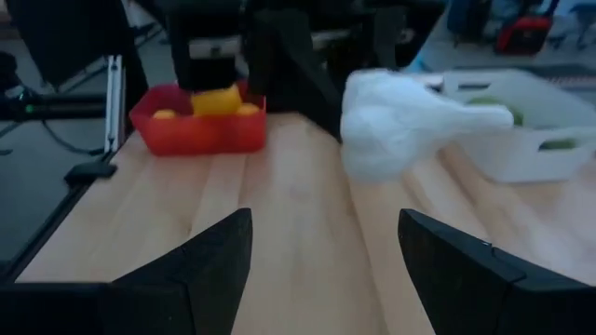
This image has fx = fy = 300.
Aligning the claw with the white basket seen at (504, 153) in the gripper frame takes 23.5 centimeters to the right and 5.4 centimeters down.
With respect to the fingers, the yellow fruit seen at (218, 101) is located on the left.
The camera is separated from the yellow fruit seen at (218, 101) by 40.5 centimeters.
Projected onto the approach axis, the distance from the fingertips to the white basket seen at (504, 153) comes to 25.3 centimeters.
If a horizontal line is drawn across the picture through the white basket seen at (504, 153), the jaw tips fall below it.
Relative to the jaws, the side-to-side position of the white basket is 23.5 centimeters to the right.
